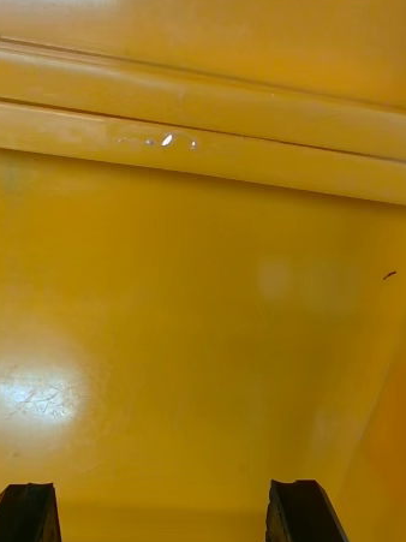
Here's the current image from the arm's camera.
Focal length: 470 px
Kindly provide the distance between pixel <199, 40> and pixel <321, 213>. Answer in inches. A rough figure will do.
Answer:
approx 4 in
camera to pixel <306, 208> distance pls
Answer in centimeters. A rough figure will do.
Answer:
Maybe 25 cm.
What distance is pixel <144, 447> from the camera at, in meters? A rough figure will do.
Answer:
0.29 m.
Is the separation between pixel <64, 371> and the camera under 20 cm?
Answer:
no
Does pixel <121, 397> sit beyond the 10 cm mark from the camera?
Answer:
yes
